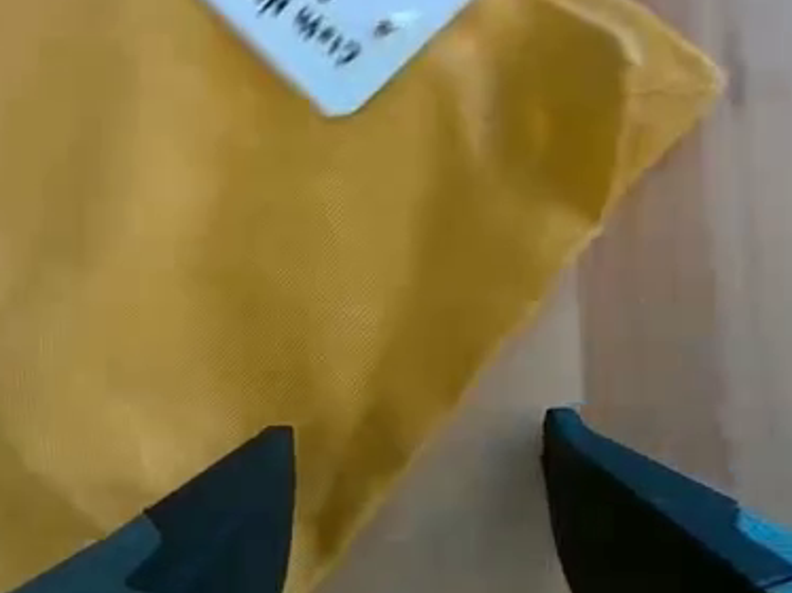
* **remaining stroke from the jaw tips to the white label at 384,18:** 3.6 cm.
